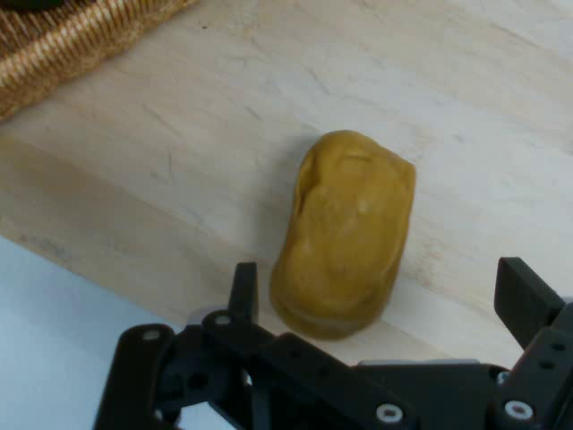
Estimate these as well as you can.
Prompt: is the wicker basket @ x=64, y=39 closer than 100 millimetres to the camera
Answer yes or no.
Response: no

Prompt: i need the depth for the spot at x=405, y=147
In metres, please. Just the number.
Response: 0.273

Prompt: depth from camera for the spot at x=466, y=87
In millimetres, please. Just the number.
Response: 282

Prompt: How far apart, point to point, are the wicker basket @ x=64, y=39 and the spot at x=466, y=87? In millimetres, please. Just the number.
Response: 193

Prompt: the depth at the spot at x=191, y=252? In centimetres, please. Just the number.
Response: 25.4

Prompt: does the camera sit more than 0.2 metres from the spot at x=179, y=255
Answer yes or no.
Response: yes

